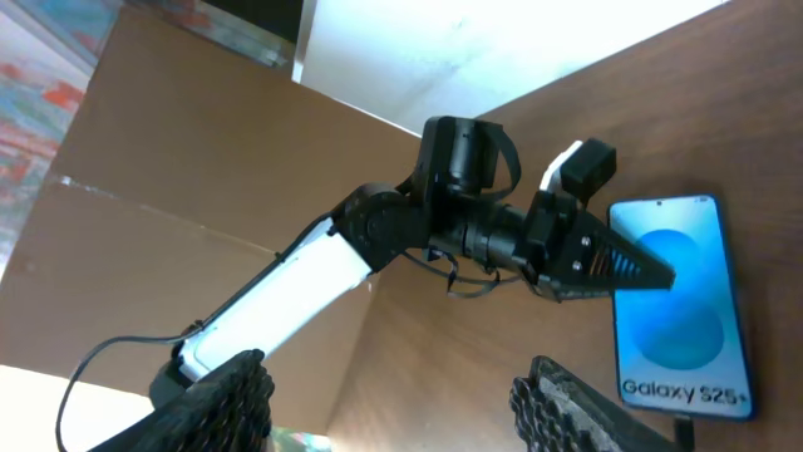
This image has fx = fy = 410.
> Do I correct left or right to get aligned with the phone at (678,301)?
right
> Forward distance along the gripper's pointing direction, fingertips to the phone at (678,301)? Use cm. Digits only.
18.1
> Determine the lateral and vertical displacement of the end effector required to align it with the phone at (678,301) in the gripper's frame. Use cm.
right 20.8 and down 10.7
